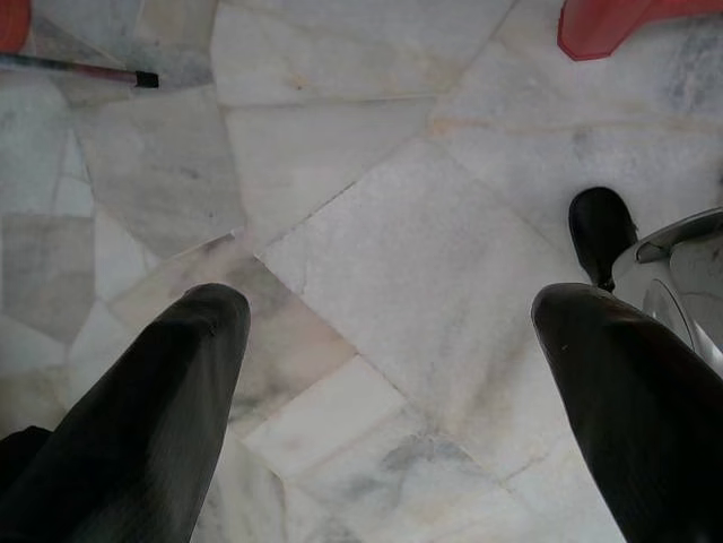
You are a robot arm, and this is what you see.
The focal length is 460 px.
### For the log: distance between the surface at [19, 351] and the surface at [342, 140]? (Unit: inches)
About 35 in.

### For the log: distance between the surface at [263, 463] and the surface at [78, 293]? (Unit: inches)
About 20 in.

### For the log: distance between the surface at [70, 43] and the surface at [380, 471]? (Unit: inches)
About 36 in.

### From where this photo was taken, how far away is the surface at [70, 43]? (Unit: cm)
About 80 cm.

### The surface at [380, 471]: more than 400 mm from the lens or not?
Yep.

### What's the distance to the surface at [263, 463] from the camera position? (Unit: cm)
About 85 cm.

